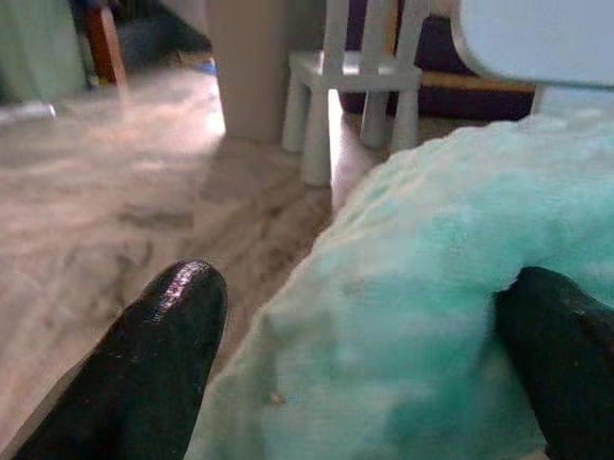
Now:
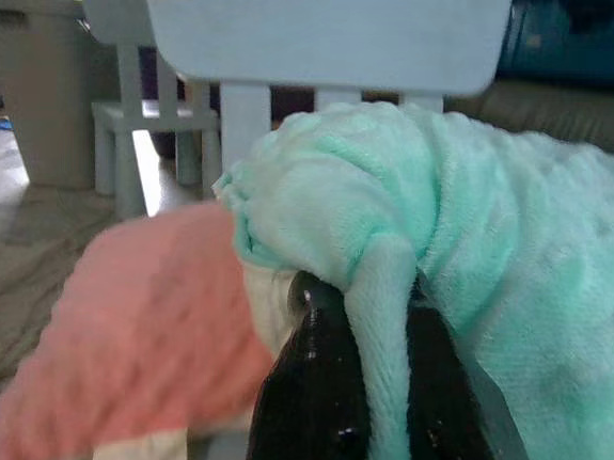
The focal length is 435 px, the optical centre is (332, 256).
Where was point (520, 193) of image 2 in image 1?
out of view
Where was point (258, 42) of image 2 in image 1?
out of view
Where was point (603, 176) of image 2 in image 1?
out of view
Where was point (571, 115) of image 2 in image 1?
out of view
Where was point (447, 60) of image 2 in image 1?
out of view
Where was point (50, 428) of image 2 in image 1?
out of view
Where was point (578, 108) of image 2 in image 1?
out of view
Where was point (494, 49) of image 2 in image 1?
out of view
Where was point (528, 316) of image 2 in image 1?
out of view
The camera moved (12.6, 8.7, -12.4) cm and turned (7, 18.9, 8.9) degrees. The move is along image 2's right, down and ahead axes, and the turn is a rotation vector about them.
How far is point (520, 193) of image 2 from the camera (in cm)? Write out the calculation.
Match in image 1: out of view, so can't triangulate
Depth by eye ≈ 12.3 cm
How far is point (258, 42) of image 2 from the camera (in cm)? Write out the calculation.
Match in image 1: out of view, so can't triangulate
Depth by eye ≈ 40.3 cm
